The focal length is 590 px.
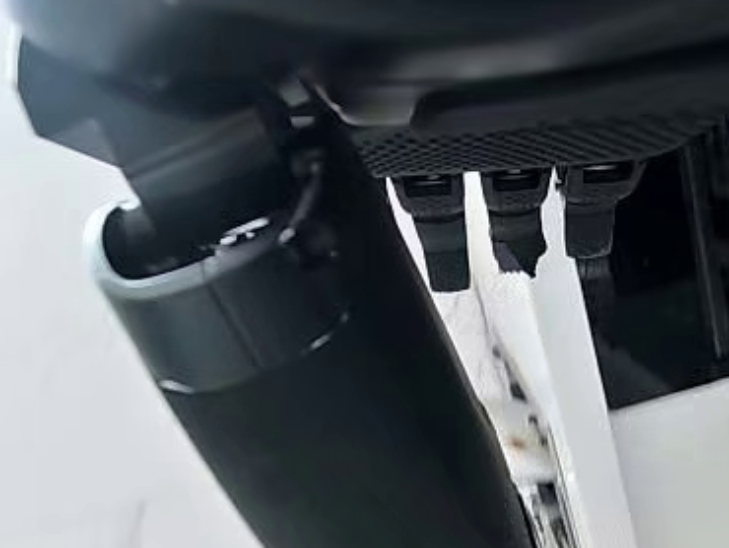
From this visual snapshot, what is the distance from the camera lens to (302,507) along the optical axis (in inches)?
3.03

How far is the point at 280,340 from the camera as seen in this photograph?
0.232ft

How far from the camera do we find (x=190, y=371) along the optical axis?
7.2cm

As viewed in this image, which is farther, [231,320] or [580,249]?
[580,249]

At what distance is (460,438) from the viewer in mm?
81

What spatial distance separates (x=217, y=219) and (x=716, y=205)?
17.83 inches

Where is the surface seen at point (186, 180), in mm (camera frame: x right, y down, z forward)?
(-18, -10, 67)

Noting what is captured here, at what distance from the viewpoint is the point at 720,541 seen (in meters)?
0.474

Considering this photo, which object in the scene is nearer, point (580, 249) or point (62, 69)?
point (62, 69)

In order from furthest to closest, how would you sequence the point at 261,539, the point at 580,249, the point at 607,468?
1. the point at 607,468
2. the point at 580,249
3. the point at 261,539

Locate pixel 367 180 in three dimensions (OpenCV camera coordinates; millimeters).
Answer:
(1, -11, 73)

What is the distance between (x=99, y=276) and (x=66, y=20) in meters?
0.026

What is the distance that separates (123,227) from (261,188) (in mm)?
16

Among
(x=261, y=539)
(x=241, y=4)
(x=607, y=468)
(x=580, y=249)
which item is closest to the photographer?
(x=241, y=4)

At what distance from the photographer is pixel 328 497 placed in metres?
0.076

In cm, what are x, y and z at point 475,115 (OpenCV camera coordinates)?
(1.3, -1.8, 6.7)

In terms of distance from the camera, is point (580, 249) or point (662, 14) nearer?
point (662, 14)

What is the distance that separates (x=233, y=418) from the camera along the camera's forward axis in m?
0.074

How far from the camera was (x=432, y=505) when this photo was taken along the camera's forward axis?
79 mm

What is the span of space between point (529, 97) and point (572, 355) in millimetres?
388

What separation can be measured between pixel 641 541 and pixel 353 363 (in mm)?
524

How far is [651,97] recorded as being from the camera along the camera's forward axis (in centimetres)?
6.4

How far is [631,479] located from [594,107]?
19.28 inches
